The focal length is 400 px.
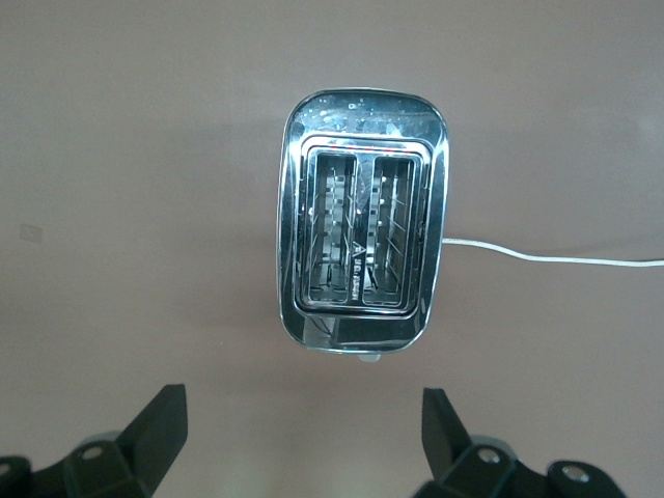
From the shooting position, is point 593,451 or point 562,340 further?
point 593,451

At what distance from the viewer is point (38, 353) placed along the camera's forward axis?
590mm

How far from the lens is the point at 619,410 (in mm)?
616

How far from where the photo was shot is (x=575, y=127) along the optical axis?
0.531 m

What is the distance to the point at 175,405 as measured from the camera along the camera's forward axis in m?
0.142

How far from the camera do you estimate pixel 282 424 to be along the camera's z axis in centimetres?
61.7

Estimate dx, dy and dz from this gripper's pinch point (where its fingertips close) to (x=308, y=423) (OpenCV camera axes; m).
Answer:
(-0.029, 0.207, 0.453)

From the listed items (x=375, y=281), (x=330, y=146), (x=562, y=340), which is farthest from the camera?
(x=562, y=340)

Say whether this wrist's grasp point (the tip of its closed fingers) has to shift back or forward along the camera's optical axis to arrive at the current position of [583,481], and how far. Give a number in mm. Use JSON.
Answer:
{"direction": "back", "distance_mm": 72}

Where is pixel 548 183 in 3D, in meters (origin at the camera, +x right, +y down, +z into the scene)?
(0.292, -0.092, 0.546)

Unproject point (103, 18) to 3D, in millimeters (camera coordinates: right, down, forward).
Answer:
(-292, -293, 501)

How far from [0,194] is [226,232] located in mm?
311

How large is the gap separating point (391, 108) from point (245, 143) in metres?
0.248

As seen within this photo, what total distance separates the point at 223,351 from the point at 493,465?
54.0 centimetres

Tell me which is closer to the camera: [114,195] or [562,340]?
[114,195]

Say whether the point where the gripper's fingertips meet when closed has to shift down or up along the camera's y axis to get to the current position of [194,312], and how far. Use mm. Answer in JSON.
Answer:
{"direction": "down", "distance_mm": 30}

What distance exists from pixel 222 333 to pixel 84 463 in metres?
0.499

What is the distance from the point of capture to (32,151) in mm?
532

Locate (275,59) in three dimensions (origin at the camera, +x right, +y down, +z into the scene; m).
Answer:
(-0.076, -0.245, 0.513)

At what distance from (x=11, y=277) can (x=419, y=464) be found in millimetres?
669

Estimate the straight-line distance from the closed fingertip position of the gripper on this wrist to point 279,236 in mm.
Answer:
233

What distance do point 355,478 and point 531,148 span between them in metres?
0.562

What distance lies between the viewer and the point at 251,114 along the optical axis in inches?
20.70

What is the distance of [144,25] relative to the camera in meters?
0.503

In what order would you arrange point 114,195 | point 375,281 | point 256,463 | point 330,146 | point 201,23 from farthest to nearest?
point 256,463 > point 114,195 > point 201,23 > point 375,281 > point 330,146

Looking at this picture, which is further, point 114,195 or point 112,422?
point 112,422

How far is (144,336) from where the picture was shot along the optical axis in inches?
23.06
